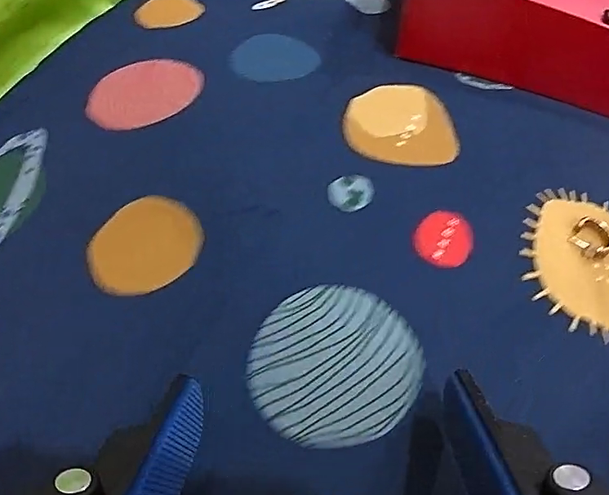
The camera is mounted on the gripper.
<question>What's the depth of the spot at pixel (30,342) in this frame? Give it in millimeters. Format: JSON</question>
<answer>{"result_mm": 128}</answer>
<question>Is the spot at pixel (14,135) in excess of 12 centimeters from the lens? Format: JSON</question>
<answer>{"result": true}</answer>
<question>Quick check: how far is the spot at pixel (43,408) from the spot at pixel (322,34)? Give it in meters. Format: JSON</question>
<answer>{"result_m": 0.208}</answer>
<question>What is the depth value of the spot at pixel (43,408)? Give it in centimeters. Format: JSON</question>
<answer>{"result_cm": 11.8}</answer>
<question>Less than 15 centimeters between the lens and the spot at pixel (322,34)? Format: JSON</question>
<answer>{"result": false}</answer>
